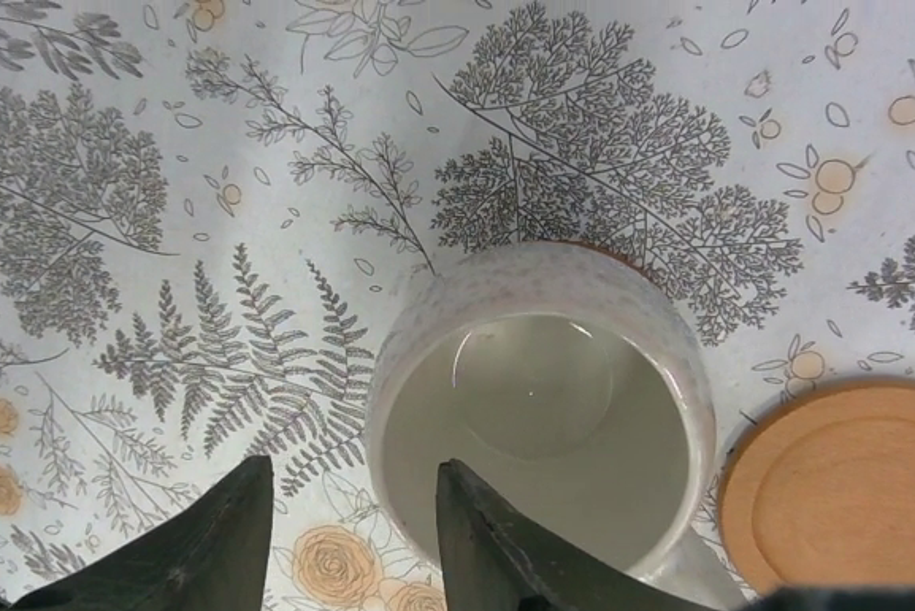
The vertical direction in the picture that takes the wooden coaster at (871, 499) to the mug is up.
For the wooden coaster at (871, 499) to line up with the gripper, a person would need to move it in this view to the left.
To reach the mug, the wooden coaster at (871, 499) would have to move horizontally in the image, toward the left.
